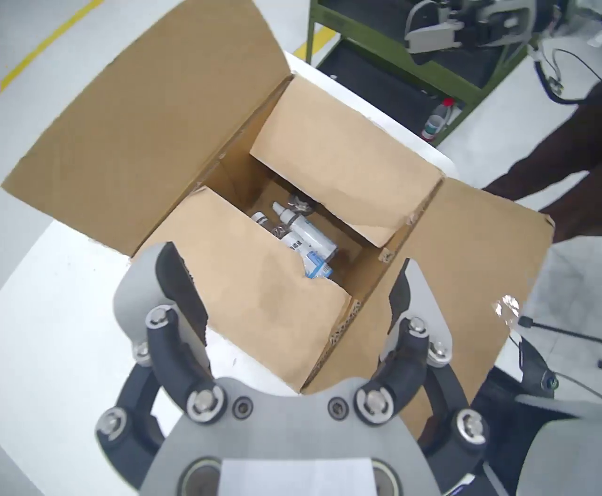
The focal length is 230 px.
**Question:** What distance is the surface at (472, 237) from the camera at? Measure in m. No need to be exact.
**Answer:** 0.23

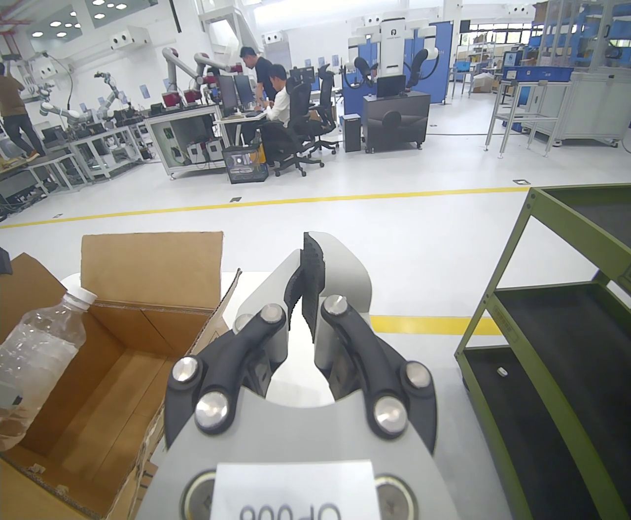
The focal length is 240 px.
**Question:** What distance is the box near (147, 266) from the camera at? Measure in m. No need to be exact.
**Answer:** 0.39

